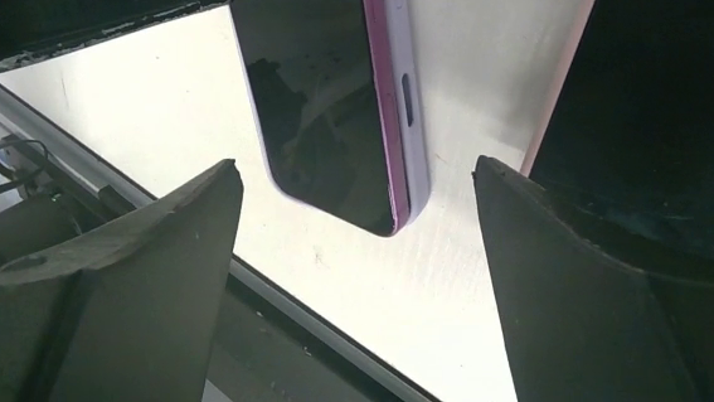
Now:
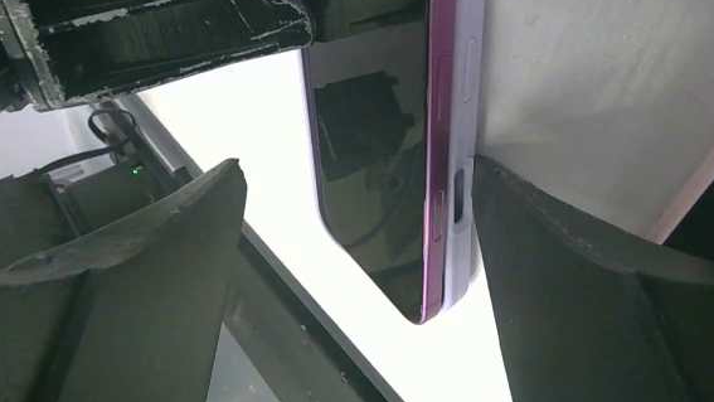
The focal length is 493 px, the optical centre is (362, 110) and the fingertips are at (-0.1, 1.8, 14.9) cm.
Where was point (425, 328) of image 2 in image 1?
[394, 247]
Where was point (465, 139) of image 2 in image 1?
[404, 44]
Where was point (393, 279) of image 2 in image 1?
[351, 207]
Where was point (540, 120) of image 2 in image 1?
[456, 16]
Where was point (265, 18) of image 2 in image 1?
out of view
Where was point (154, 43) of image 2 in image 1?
[71, 10]
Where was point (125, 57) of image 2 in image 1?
[41, 26]
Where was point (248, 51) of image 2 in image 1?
[171, 10]
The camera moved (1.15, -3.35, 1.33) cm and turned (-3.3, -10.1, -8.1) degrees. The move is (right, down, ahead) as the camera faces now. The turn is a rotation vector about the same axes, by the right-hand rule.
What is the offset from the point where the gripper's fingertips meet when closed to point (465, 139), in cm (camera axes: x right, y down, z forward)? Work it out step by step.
Match in image 1: (404, 44)
Lens distortion: small
Without the rotation = (404, 44) rotated by (3.3, 10.1, 8.1) degrees = (506, 25)
Disparity in y = 25 - 139 = -114 px
Pixels from centre = 25 - 110 = -85 px
Depth = (focal length * move down - pixels from centre * move ahead) / disparity = (493 * (-3.35) - (-85) * 1.33) / (-114) = (-1651.55 - (-113.05)) / (-114) = -1538.5 / (-114) = 13.5 cm
Right of the camera = (x - centre x) * depth / focal length = (465 - 362) * 13.5 / 493 = 2.8 cm
Down from the camera = (y - centre y) * depth / focal length = (139 - 110) * 13.5 / 493 = 0.8 cm
From the fingertips = (right, down, depth) - fingertips = (2.8, 0.8, 13.5) - (-0.1, 1.8, 14.9) = (2.9, -1.0, -1.4) cm
Is that point where the fingertips would close? maybe
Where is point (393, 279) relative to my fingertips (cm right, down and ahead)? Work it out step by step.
Match in image 1: (351, 207)
Lens distortion: small
Without the rotation = (351, 207) rotated by (3.3, 10.1, 8.1) degrees = (426, 182)
Disparity in y = 182 - 279 = -97 px
Pixels from centre = 182 - 110 = 72 px
Depth = (focal length * move down - pixels from centre * move ahead) / disparity = (493 * (-3.35) - 72 * 1.33) / (-97) = (-1651.55 - 95.76) / (-97) = -1747.31 / (-97) = 18.0 cm
Right of the camera = (x - centre x) * depth / focal length = (393 - 362) * 18.0 / 493 = 1.1 cm
Down from the camera = (y - centre y) * depth / focal length = (279 - 110) * 18.0 / 493 = 6.2 cm
From the fingertips = (right, down, depth) - fingertips = (1.1, 6.2, 18.0) - (-0.1, 1.8, 14.9) = (1.2, 4.4, 3.1) cm
Is that point where the fingertips would close? no
